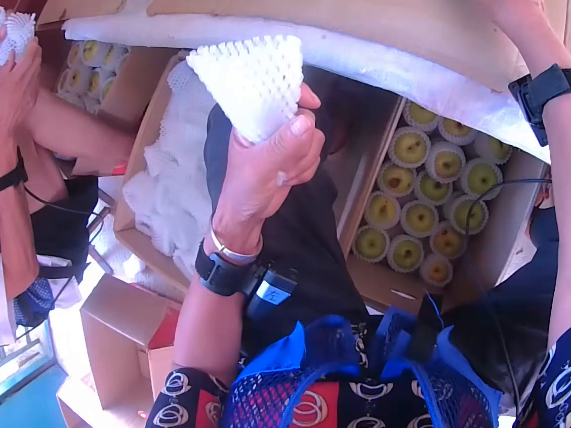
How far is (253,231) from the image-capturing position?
0.899 feet

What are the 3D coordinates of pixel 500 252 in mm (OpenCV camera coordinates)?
(378, 63, 453)

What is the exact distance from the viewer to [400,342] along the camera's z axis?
304 mm

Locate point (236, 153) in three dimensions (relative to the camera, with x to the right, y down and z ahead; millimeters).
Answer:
(-37, -45, 226)

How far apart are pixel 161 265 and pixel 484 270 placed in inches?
25.23

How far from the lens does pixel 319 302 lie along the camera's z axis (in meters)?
0.325

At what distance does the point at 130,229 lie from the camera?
0.625 meters

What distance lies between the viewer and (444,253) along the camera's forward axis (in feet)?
1.964

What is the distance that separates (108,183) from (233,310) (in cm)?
88.1

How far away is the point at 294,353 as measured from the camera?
26.7 centimetres

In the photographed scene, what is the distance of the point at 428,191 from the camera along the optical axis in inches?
24.88

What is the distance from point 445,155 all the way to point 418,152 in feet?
0.183

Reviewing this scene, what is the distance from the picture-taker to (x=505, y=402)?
0.863 feet

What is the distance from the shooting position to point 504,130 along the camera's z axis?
0.864ft

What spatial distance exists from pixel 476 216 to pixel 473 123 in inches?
13.34

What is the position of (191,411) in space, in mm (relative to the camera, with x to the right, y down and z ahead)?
(-97, 179, 239)
